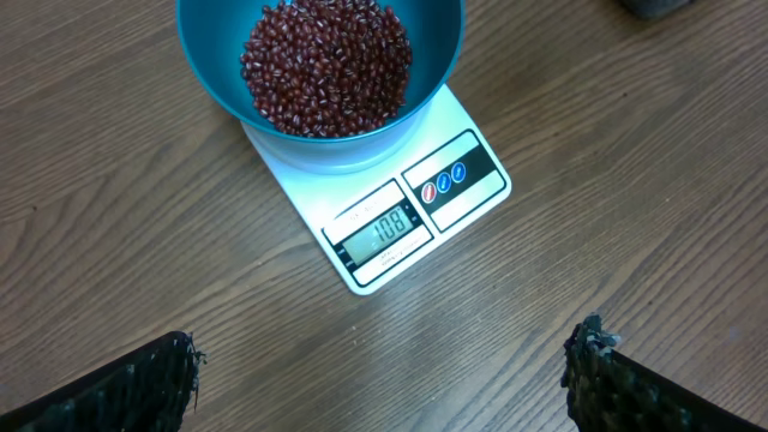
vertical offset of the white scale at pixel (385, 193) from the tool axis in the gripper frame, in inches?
down 1.6 inches

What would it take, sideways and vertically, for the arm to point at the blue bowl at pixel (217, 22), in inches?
left 4.3 inches, up 3.0 inches

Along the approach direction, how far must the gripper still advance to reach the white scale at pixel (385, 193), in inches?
approximately 7.9 inches

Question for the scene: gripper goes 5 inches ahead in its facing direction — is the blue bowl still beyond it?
yes

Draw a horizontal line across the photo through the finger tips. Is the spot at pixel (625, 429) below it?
yes

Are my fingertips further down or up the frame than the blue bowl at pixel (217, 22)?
down

